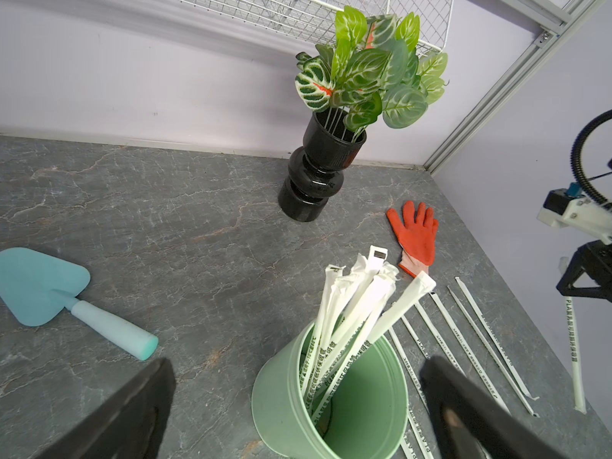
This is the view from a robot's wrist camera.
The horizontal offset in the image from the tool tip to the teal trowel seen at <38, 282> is 29.7 cm to the left.
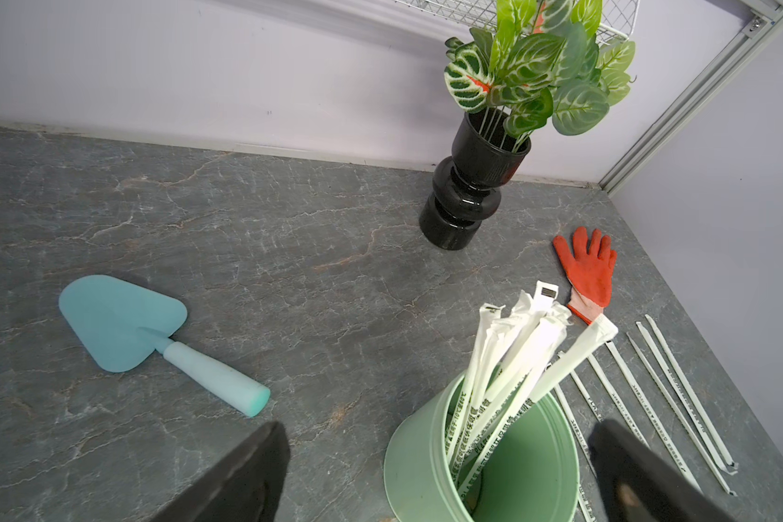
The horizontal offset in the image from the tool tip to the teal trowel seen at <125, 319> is 29.2 cm to the left.
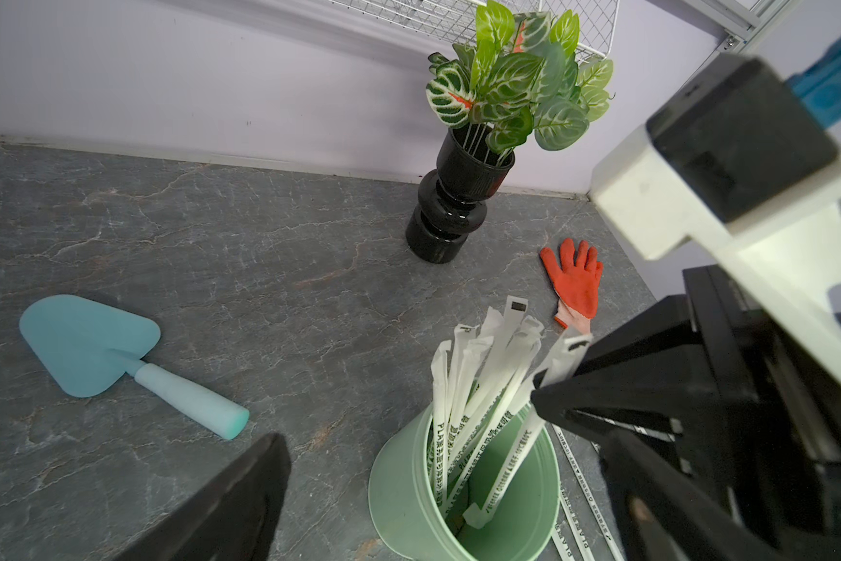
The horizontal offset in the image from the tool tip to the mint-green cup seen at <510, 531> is 5.1 cm to the right.
